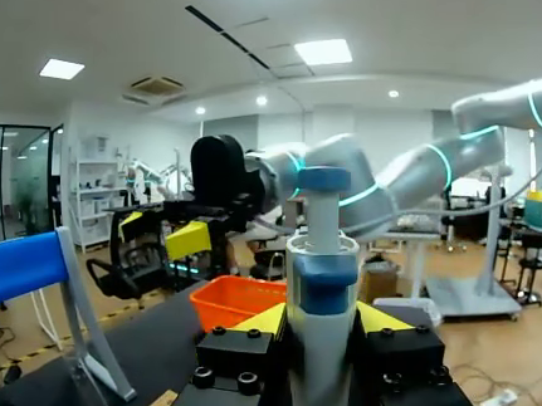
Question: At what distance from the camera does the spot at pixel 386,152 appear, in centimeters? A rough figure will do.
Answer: 476 centimeters

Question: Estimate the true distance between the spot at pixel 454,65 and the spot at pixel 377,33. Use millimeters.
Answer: 1290 millimeters

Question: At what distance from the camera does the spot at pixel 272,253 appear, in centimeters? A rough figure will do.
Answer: 187 centimeters

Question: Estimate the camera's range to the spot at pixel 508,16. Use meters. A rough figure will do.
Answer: 1.19 meters

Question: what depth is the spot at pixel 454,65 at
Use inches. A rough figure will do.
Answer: 99 inches

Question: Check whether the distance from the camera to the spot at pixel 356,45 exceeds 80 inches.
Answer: yes

